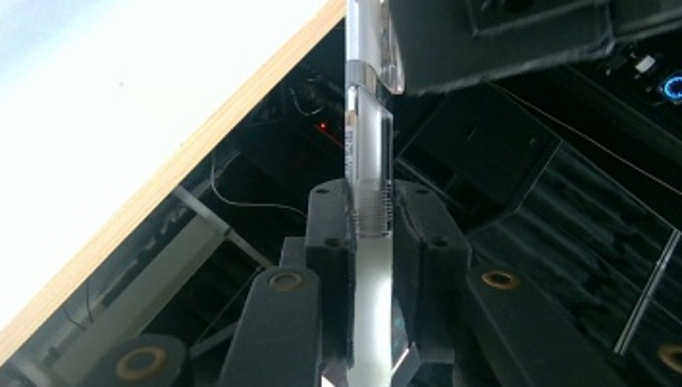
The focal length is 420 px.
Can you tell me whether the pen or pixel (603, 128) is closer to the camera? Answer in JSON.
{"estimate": "pen"}

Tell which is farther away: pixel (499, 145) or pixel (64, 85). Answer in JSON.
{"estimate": "pixel (499, 145)"}

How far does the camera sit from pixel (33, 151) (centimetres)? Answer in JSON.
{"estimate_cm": 21.6}

